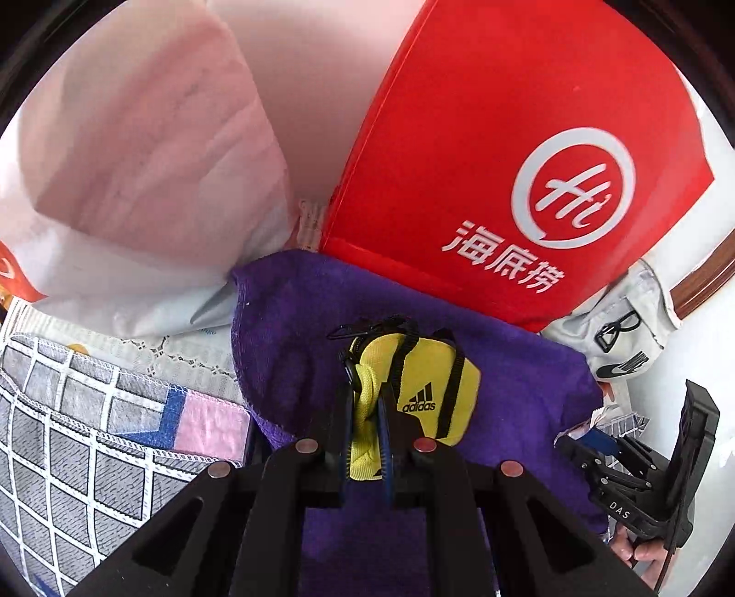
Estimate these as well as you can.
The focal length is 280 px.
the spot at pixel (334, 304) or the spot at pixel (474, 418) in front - The spot at pixel (334, 304)
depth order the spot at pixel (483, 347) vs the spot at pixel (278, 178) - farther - The spot at pixel (483, 347)
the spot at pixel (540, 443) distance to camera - 8.3 inches
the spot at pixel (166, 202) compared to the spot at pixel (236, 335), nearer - The spot at pixel (166, 202)
